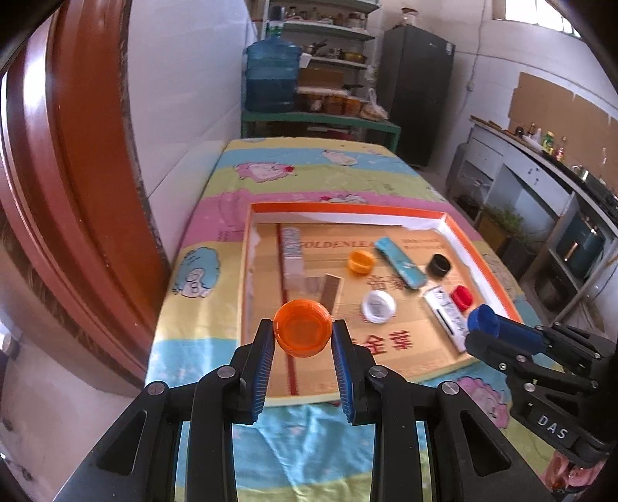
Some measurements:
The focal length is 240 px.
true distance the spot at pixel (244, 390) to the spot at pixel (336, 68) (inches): 99.9
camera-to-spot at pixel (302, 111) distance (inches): 39.5
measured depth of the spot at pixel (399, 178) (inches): 19.6
